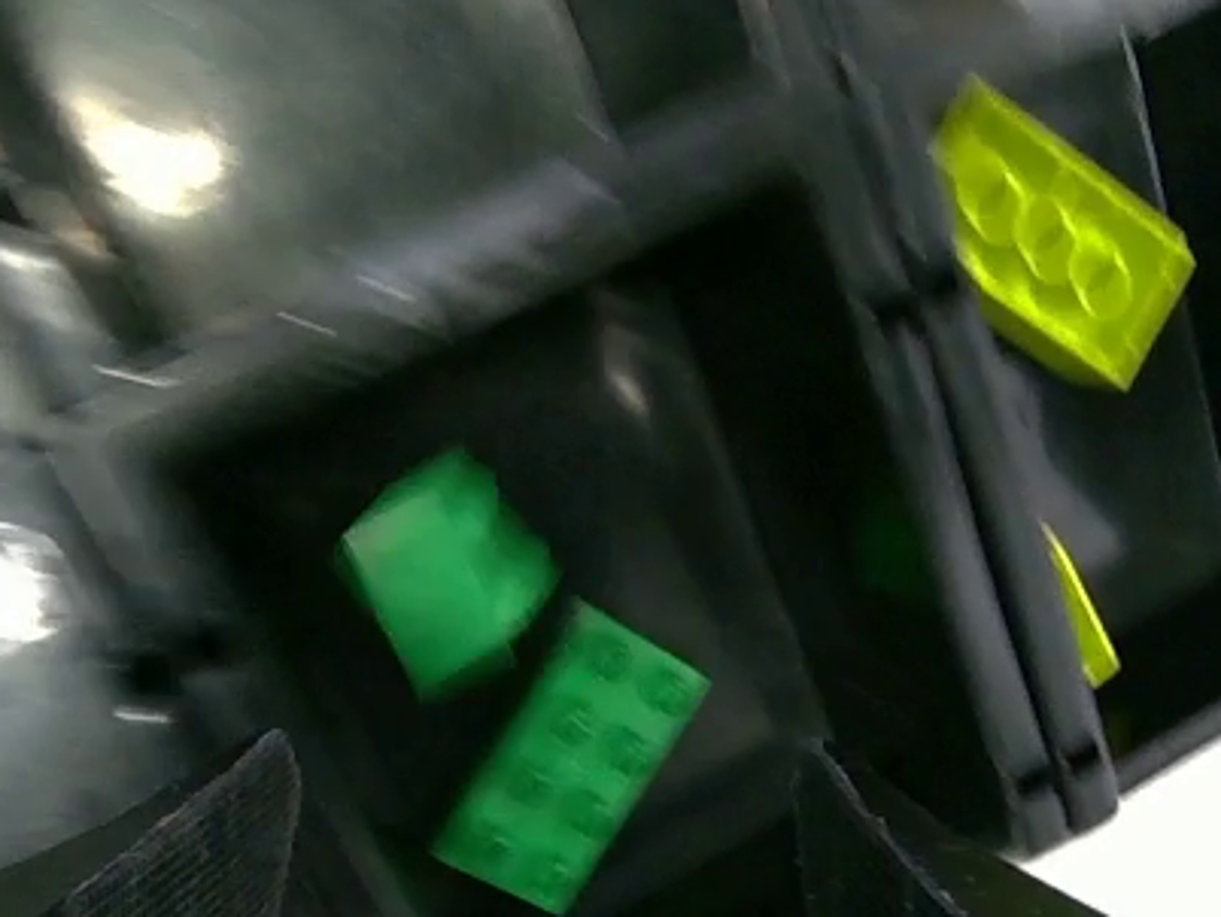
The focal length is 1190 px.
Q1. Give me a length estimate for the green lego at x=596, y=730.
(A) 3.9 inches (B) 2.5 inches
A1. (B)

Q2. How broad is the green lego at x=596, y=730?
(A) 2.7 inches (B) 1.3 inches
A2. (B)

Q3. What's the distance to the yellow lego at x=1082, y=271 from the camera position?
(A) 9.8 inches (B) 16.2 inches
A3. (A)

